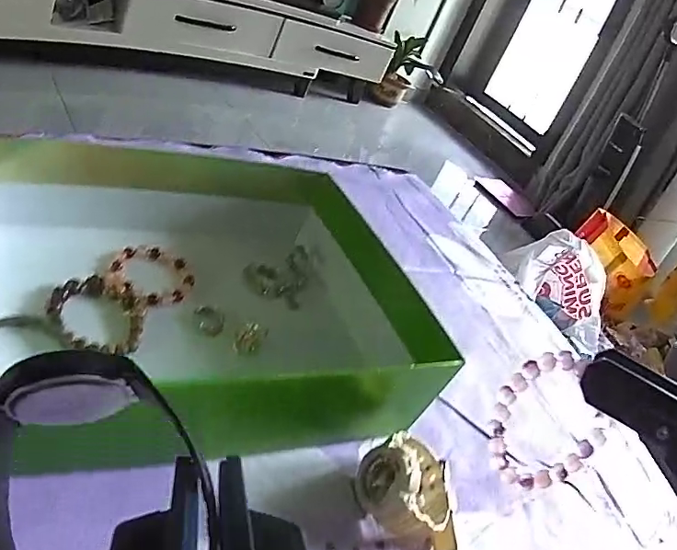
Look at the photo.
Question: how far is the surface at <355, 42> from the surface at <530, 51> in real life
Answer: The surface at <530, 51> and the surface at <355, 42> are 1.23 m apart.

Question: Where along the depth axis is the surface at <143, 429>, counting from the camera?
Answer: The camera is separated from the surface at <143, 429> by 0.24 m.

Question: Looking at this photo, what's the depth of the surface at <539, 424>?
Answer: The camera sees the surface at <539, 424> at a depth of 0.46 m.

